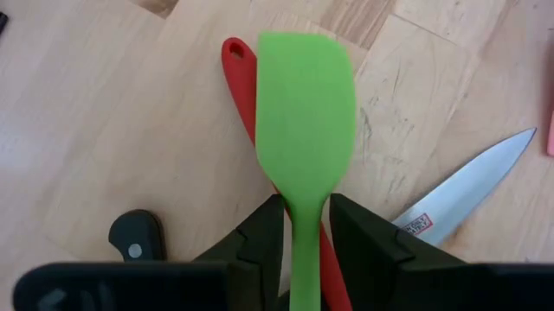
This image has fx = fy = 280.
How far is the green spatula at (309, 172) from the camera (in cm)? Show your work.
True size ≈ 3.0 cm
Edge pixels: (265, 171), (344, 173)
Apparent size = √((344 - 265)² + (173 - 171)²) = 79 px
Depth = focal length × true size / apparent size = 280 × 3.0 / 79 = 10.6 cm
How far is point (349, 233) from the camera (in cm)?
8.3
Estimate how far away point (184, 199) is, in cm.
13.0
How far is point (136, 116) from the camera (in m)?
0.14
